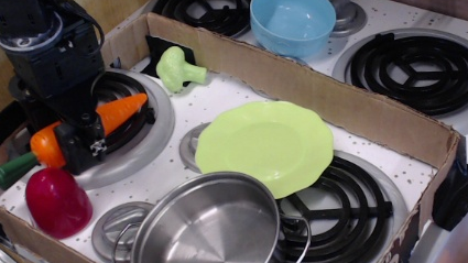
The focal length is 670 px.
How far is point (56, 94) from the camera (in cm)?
42.9
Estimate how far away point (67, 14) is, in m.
0.415
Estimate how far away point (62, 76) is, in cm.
42.4
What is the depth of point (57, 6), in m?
0.390
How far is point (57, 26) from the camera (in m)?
0.404
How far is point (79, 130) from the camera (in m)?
0.416
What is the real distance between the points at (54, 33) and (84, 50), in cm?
2.6
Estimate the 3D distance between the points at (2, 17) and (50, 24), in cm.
2.7
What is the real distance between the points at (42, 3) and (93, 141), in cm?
9.1
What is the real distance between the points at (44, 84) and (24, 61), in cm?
1.9
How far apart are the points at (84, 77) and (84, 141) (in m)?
0.043
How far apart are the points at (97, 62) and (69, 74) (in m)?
0.020
